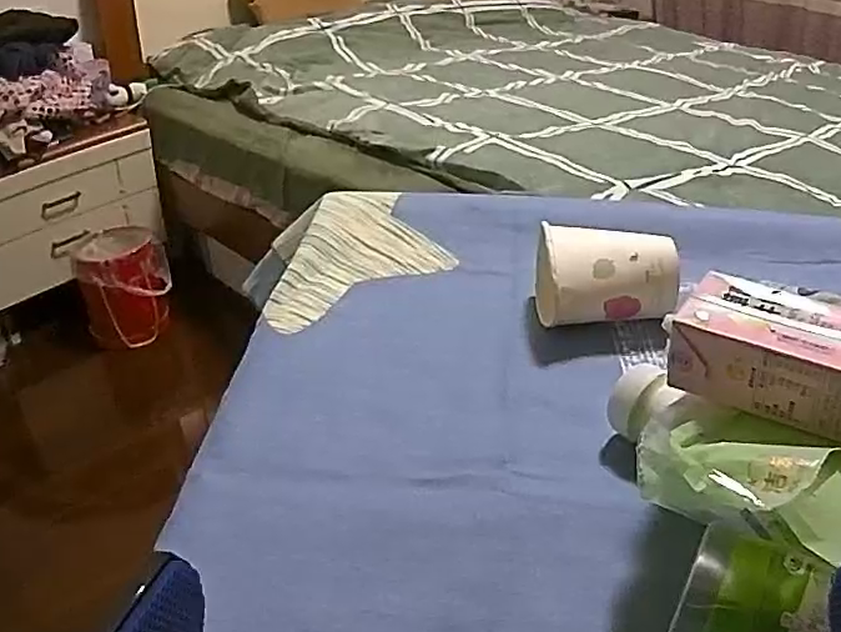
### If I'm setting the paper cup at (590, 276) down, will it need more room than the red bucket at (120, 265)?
No.

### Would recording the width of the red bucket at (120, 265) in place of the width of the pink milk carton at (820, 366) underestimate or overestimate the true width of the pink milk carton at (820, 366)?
Overestimate.

